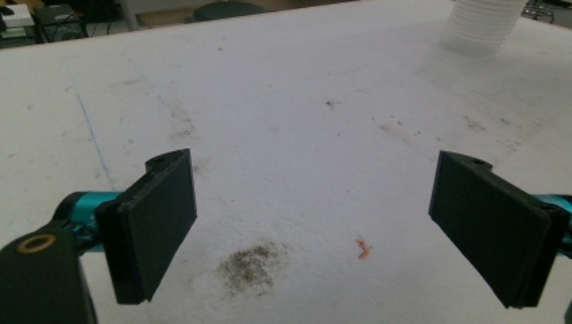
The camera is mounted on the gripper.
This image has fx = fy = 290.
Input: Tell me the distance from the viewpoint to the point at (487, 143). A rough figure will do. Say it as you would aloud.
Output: Two hundred eighteen millimetres
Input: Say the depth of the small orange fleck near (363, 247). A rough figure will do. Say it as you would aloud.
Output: One hundred forty-four millimetres
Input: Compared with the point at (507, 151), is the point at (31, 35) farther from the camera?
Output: Yes
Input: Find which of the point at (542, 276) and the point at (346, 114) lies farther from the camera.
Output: The point at (346, 114)
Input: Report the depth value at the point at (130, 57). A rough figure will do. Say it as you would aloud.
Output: Two hundred ninety-nine millimetres
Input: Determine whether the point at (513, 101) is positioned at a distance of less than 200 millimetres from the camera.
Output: No
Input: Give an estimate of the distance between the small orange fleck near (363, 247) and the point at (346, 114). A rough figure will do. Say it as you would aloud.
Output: One hundred twenty-five millimetres
